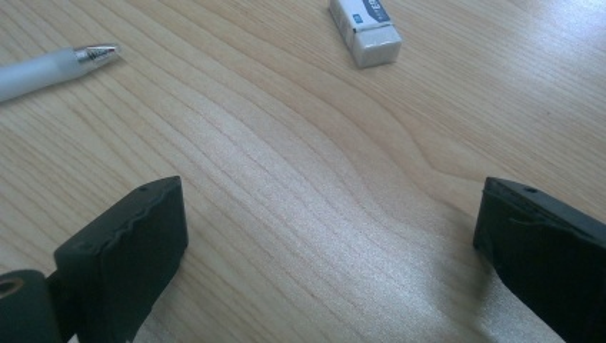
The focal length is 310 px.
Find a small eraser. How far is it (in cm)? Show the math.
Pixel: (368, 27)
Edges: (344, 39), (389, 17)
Size in the image = √((389 - 344)² + (39 - 17)²) = 50 px
Actual size ≈ 2.0 cm
Distance from the camera = focal length × actual size / size in the image = 310 × 2.0 / 50 = 12.4 cm
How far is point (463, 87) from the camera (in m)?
0.127
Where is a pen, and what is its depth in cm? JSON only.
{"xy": [49, 67], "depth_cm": 12.1}
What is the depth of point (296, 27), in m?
0.143
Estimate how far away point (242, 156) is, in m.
0.112
